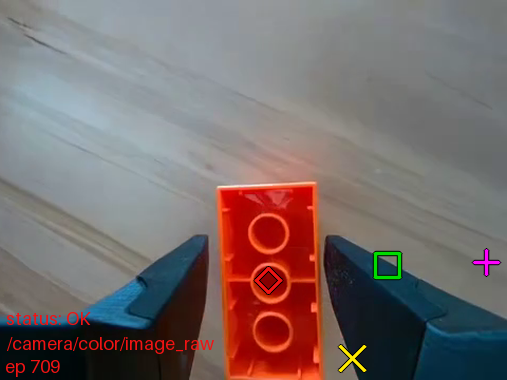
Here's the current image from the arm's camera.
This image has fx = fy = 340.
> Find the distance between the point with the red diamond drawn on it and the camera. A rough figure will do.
5 in.
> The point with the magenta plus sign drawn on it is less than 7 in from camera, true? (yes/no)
Yes.
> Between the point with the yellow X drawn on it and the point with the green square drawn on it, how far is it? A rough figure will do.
1 in.
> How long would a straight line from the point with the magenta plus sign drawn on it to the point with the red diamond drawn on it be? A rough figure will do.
3 in.
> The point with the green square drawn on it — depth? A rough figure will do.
3 in.
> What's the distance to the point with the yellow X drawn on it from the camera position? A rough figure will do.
3 in.
